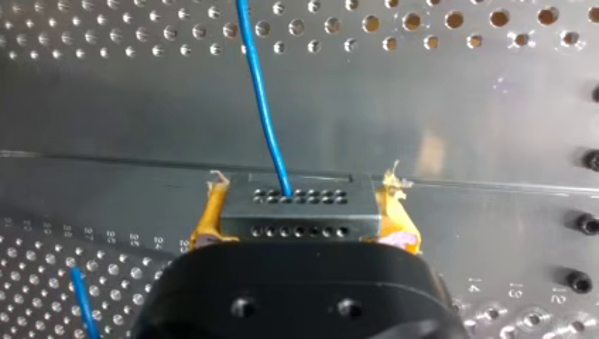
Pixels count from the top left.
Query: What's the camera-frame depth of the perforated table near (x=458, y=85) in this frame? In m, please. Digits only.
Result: 0.21
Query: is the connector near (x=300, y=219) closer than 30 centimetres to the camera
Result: yes
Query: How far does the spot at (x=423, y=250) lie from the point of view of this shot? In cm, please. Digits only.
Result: 24
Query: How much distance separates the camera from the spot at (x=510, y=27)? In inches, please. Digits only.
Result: 8
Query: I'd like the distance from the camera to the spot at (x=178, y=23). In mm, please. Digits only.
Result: 253
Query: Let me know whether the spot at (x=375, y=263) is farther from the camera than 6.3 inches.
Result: no
